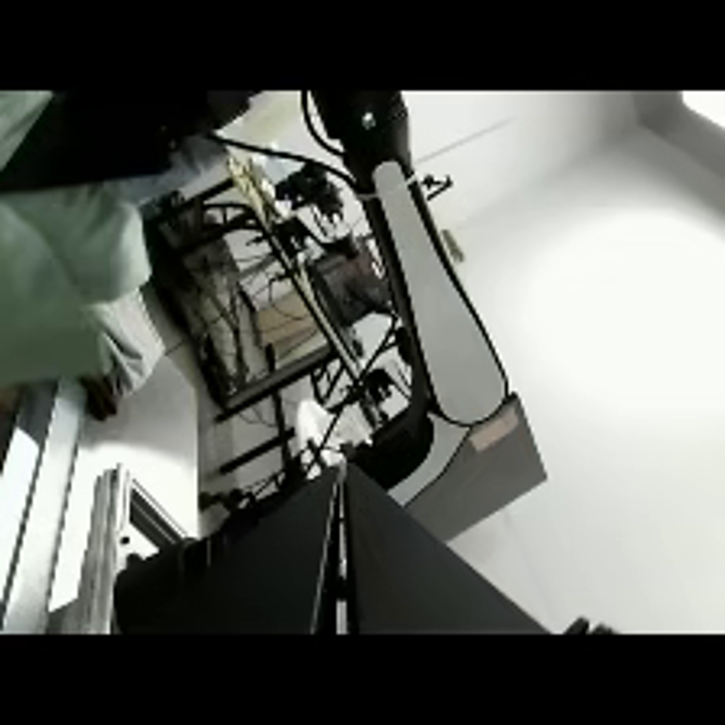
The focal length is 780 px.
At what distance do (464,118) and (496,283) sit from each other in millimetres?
973

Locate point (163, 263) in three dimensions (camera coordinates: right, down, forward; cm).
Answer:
(-78.3, -49.8, 348.8)

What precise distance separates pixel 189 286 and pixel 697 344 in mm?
2328

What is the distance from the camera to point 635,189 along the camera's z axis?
4345 mm

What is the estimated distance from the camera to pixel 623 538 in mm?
2899

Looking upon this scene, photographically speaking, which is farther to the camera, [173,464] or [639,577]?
[639,577]

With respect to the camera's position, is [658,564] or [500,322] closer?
[658,564]

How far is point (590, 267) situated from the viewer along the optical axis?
4051mm

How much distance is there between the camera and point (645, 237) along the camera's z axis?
4034mm

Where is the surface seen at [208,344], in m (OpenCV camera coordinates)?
(-0.601, -0.139, 3.619)

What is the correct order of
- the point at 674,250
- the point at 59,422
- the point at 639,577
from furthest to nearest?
the point at 674,250 → the point at 639,577 → the point at 59,422

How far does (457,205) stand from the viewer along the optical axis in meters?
4.69

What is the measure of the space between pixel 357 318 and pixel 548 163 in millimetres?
2045

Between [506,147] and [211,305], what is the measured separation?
2030 mm

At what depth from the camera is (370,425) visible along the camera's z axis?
211.8 cm

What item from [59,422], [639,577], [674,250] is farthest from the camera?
[674,250]

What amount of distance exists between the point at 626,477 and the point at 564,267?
144.2 cm

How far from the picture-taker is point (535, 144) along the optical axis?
4584mm

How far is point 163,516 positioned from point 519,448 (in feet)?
3.45

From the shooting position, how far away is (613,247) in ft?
13.39

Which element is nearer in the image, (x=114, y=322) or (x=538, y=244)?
(x=114, y=322)

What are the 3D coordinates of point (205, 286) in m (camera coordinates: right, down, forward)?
(-0.639, -0.426, 3.754)

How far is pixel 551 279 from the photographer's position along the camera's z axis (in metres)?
4.10
